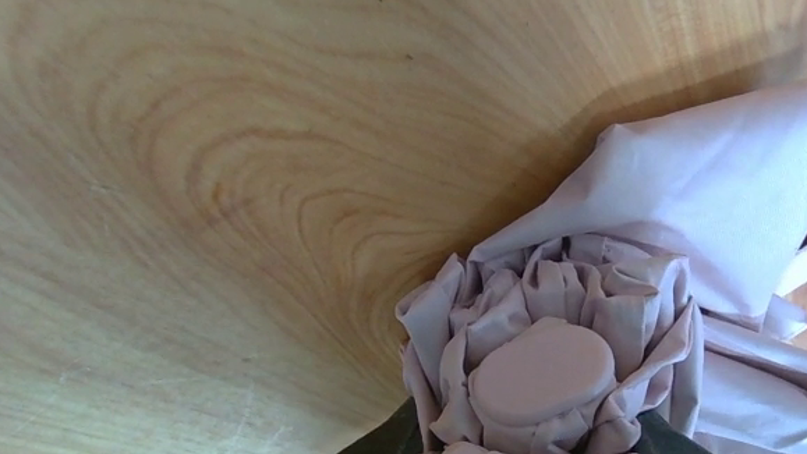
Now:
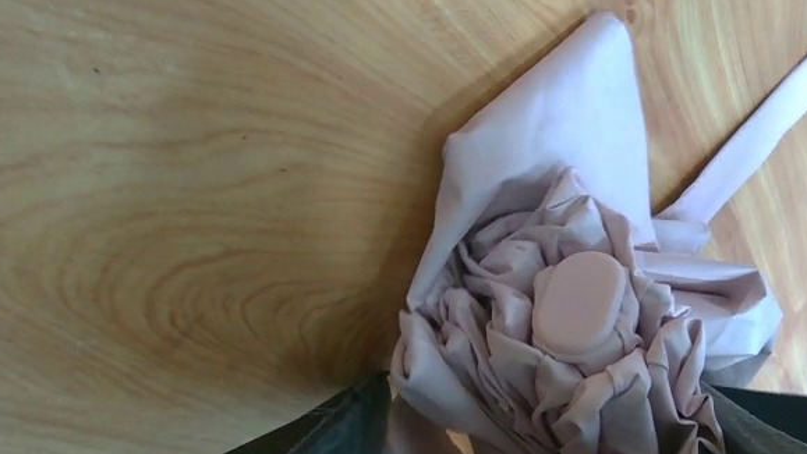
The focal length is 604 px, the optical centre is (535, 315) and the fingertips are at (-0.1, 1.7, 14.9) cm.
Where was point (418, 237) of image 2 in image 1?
[529, 199]
